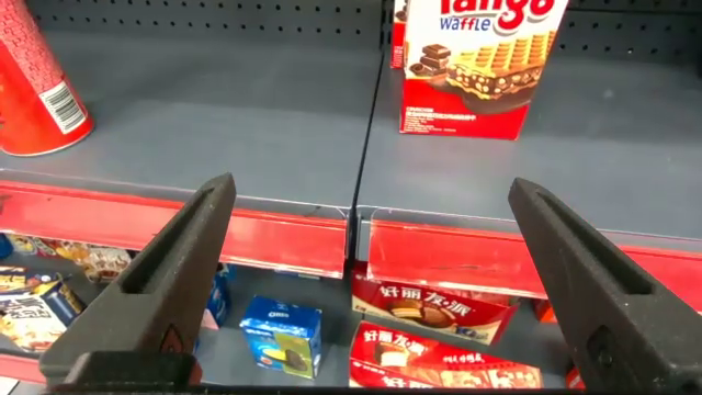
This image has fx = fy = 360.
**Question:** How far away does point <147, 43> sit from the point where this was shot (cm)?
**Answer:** 46.5 centimeters

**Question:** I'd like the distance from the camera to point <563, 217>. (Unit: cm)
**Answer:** 10.3 centimeters

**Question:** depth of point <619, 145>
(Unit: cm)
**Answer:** 30.3 centimeters

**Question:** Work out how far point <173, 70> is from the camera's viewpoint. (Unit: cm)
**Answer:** 40.3 centimeters

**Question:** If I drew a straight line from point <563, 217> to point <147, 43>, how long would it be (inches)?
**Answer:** 21.0 inches

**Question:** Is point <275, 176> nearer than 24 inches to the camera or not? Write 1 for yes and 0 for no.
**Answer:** 1

